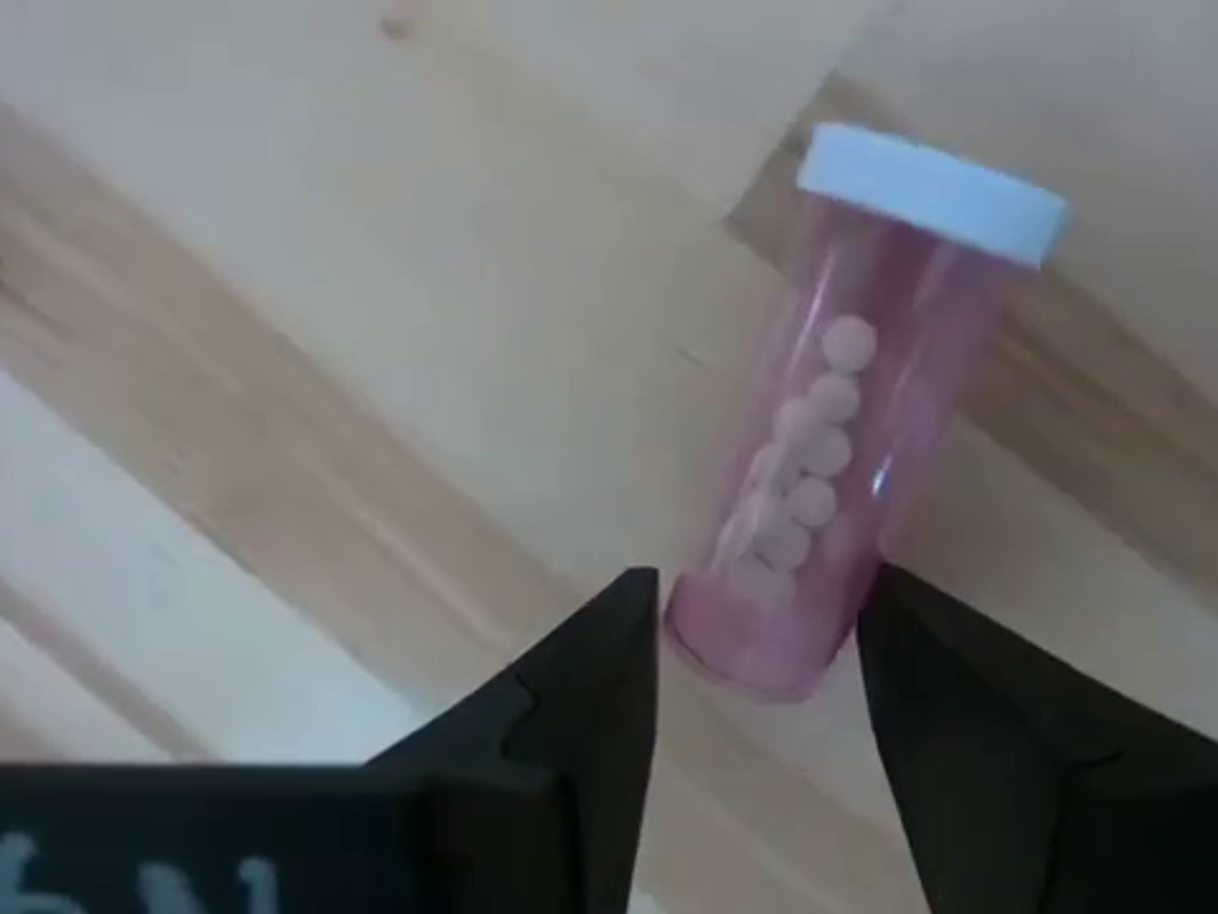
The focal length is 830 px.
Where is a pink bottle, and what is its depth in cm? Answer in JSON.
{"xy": [924, 229], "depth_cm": 8.2}
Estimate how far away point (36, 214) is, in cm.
12.5
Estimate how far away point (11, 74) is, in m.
0.120
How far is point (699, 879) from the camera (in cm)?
13.1
